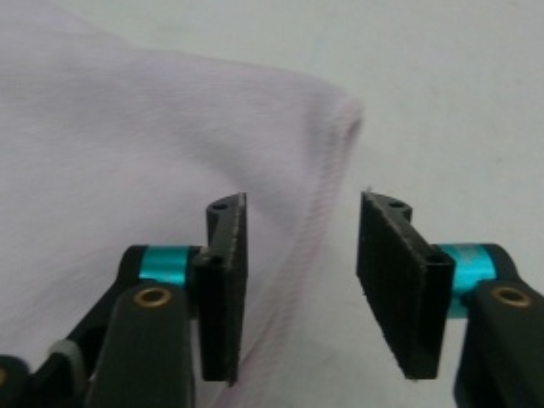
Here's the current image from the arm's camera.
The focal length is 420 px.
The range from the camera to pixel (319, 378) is 132 millimetres.
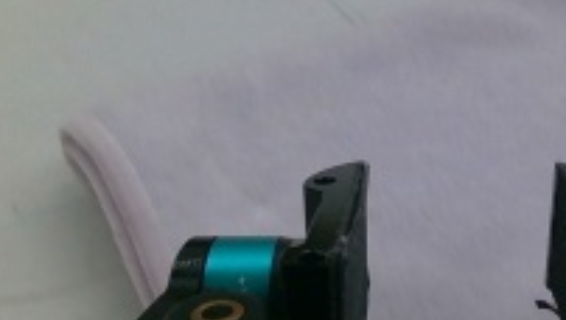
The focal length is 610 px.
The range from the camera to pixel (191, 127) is 188 millimetres.
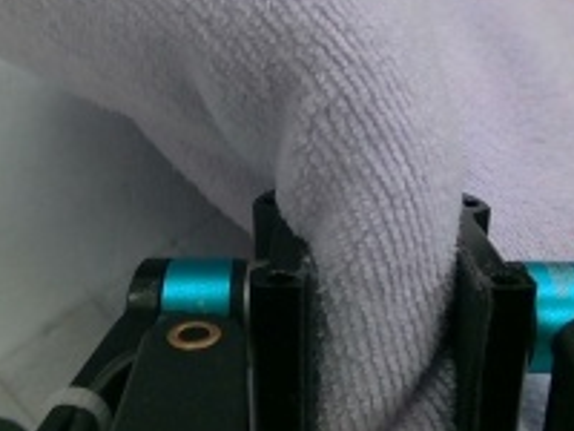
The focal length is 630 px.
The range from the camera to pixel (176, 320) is 73 millimetres.
